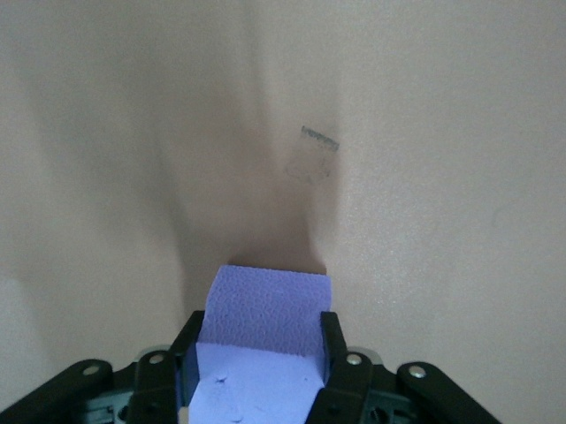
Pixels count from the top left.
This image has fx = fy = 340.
The image puts point [241, 65] at a depth of 153 mm.
The actual distance between point [239, 158] and point [479, 117] is close to 114 mm.
The 3D distance between point [170, 51] and point [241, 65] comes to 33 mm.
